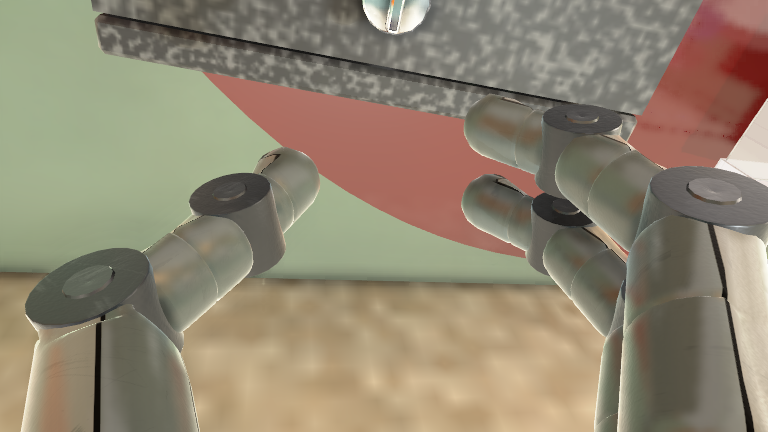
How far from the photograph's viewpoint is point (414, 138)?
683 mm

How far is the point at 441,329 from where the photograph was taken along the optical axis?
774mm

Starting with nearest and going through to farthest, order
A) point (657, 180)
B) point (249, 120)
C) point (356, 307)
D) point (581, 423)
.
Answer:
1. point (657, 180)
2. point (249, 120)
3. point (581, 423)
4. point (356, 307)

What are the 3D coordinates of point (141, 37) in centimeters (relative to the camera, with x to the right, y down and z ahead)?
(-12.6, -9.3, 24.0)

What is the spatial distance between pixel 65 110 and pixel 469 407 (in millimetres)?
668

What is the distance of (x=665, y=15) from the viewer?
0.233 m

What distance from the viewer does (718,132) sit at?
76.8 centimetres

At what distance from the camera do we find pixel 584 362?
774 mm

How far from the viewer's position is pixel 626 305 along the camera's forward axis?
0.214ft

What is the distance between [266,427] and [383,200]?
0.363m

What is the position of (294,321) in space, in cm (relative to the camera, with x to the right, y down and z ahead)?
(-14.2, 16.7, 73.0)

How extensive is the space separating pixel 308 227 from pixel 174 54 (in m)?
0.514

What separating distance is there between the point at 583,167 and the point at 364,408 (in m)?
0.608

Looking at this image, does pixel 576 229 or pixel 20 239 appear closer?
pixel 576 229

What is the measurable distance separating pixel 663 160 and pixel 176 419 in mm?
889

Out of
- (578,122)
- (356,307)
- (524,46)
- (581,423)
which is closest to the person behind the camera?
(578,122)

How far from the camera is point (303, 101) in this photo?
2.042 ft

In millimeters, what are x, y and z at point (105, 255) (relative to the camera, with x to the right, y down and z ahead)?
(-53, 7, 87)

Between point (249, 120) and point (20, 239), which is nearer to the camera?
point (249, 120)

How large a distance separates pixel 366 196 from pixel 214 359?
0.324 metres

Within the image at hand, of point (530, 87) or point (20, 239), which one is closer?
point (530, 87)

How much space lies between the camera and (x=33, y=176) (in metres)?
0.623

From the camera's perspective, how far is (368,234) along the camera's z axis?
77.6 cm
